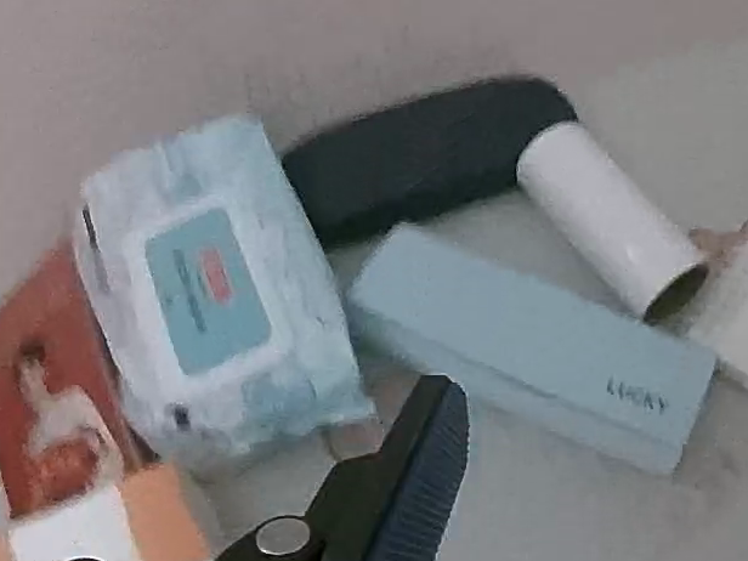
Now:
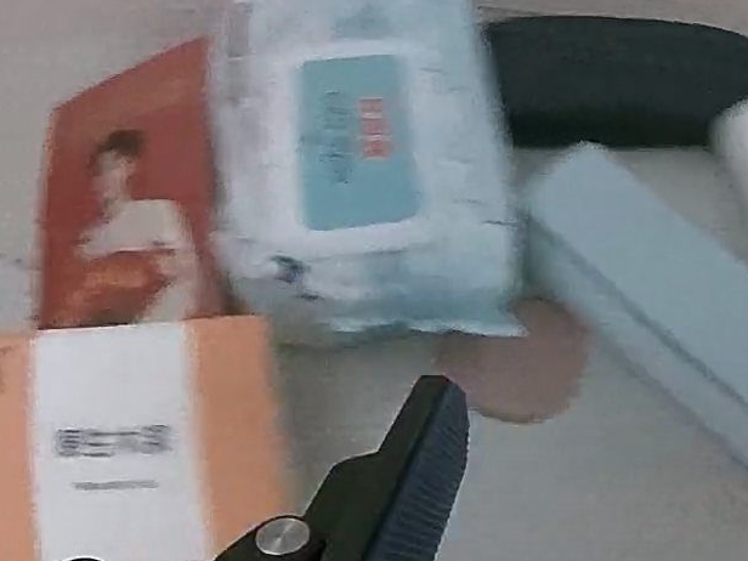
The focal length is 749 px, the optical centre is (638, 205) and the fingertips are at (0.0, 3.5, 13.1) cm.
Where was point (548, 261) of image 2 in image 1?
[386, 342]
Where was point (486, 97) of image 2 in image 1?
[298, 218]
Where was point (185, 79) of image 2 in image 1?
[63, 283]
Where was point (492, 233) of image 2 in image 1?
[334, 334]
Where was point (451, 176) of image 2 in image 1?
[289, 296]
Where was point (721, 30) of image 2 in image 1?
[497, 81]
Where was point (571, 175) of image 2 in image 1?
[390, 260]
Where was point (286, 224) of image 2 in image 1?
[170, 378]
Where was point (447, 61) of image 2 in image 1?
[260, 197]
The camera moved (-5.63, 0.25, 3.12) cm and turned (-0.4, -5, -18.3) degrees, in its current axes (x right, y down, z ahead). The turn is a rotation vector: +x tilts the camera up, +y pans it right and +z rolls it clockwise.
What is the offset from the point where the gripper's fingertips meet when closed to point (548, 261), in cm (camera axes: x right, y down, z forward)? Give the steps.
Match in image 1: (386, 342)
Lens distortion: too large to triangulate
Estimated depth ≈ 28.1 cm
Right of the camera = (x - centre x) × depth / focal length = (548 - 638) × 28.1 / 749 = -3.4 cm
Down from the camera = (y - centre y) × depth / focal length = (261 - 205) × 28.1 / 749 = 2.1 cm
From the fingertips = (right, down, depth) - fingertips = (-3.4, 2.1, 28.1) - (0.0, 3.5, 13.1) = (-3.4, -1.4, 15.0) cm
Between the fingers? no
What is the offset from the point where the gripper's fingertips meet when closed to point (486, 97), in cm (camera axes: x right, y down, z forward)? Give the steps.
Match in image 1: (298, 218)
Lens distortion: too large to triangulate
Estimated depth ≈ 28.3 cm
Right of the camera ≈ -5.9 cm
Down from the camera ≈ -4.2 cm
From the fingertips = (right, down, depth) - fingertips = (-5.9, -4.2, 28.3) - (0.0, 3.5, 13.1) = (-5.9, -7.7, 15.2) cm
Between the fingers? no
